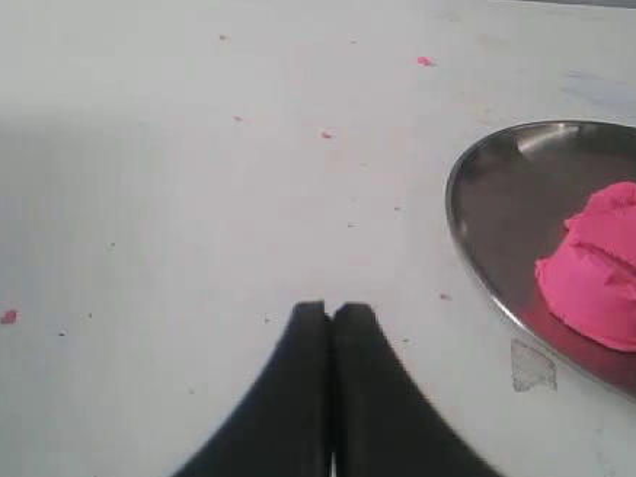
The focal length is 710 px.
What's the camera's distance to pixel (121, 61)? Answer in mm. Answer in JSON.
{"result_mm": 529}
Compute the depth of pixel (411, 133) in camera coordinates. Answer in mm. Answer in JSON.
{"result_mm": 497}
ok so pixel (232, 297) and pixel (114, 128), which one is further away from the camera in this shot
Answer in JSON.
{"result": "pixel (114, 128)"}
